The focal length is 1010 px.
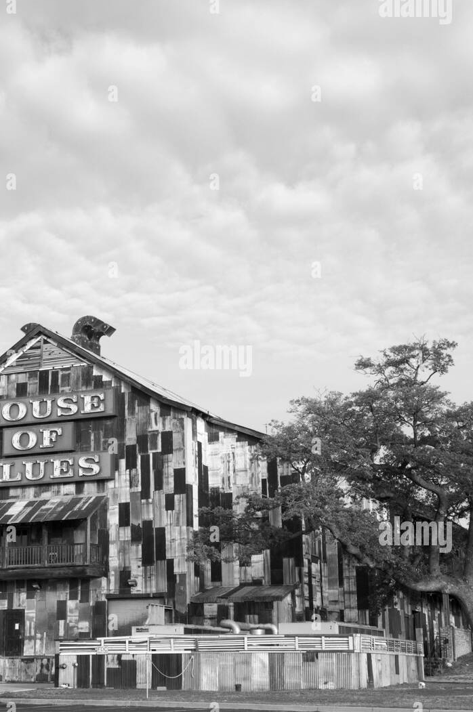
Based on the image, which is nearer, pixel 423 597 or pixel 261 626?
pixel 261 626

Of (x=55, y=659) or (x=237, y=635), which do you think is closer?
(x=237, y=635)

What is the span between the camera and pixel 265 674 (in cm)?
3257

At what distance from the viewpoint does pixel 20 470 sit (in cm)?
4909

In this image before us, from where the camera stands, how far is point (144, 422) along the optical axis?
47932mm

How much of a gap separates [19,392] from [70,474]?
17.7ft

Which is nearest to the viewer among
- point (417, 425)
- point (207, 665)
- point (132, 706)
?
point (132, 706)

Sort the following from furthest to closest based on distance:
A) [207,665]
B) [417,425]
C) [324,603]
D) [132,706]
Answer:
[324,603] → [417,425] → [207,665] → [132,706]

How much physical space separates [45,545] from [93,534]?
2.35 metres

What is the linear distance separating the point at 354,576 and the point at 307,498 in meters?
11.5

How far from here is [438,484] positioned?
4025 cm

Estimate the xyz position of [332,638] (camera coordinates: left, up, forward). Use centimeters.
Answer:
(-316, -931, 3306)

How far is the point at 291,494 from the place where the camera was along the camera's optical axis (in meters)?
39.0

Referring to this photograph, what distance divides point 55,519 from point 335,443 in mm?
14269

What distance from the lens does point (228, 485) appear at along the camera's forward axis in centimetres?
4807

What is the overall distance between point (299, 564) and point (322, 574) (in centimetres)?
256

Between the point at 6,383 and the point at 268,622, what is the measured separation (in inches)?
708

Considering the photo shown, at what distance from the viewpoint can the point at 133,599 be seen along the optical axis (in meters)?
45.5

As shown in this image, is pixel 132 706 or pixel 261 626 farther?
pixel 261 626

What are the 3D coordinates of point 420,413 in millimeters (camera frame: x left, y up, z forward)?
(-7265, -2282, 40014)

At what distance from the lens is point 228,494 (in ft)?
157

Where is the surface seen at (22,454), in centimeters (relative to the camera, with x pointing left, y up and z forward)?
(1053, -483, 4928)

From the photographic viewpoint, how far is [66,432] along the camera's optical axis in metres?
48.7
